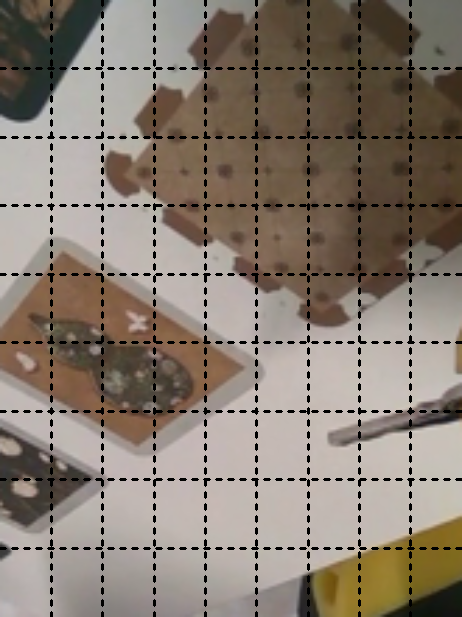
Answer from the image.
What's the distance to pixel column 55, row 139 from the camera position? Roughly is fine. 10 cm or so.
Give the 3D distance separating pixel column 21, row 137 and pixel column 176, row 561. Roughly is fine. My estimate is 11 cm.
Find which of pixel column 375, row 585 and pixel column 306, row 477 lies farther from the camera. Looks like pixel column 375, row 585.
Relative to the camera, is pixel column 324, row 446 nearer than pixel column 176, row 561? Yes.
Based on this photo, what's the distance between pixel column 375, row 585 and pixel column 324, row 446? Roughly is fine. Roughly 11 cm.
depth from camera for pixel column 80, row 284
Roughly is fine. 12 cm from the camera.
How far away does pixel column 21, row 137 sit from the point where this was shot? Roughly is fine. Its depth is about 10 cm.
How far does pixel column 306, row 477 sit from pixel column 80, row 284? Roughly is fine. The distance is about 6 cm.
